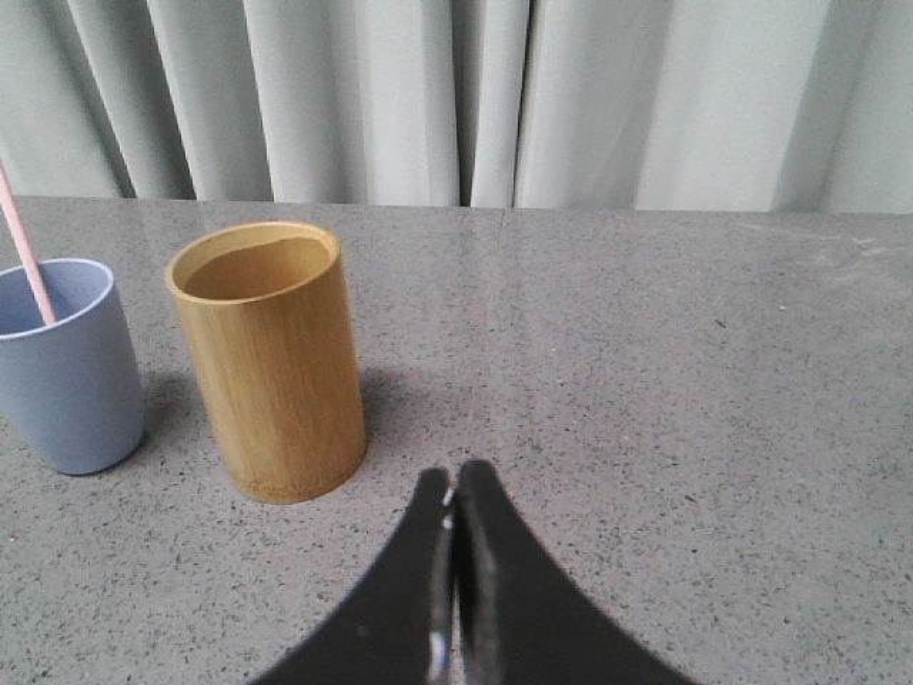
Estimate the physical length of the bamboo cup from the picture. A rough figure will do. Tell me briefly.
Along its longest axis, the bamboo cup measures 15cm.

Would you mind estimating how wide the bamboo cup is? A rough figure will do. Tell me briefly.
To grasp the bamboo cup, the gripper must open about 8cm.

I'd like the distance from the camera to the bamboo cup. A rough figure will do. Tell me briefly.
In this image, the depth of the bamboo cup is roughly 31cm.

